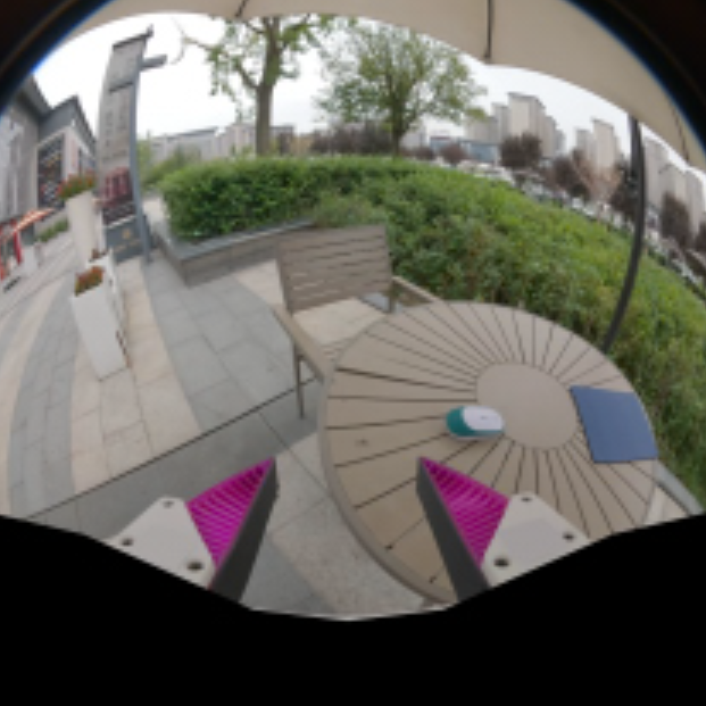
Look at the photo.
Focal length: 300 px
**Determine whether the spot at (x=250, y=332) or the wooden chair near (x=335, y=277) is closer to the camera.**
The wooden chair near (x=335, y=277).

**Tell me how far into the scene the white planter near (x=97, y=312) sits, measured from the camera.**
1.32 meters.

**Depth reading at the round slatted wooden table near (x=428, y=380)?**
0.55 meters.

